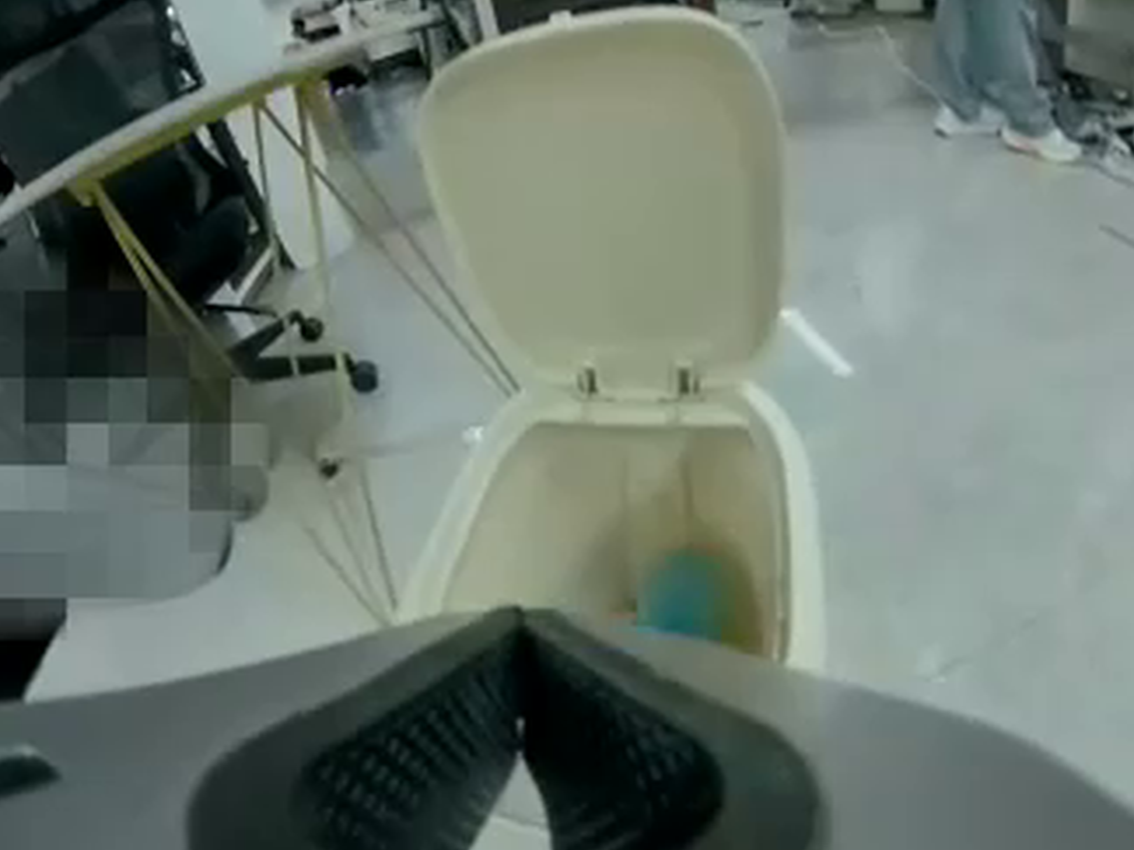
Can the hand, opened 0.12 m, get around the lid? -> no
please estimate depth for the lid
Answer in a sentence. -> The lid has a depth from the camera of 0.257 m.
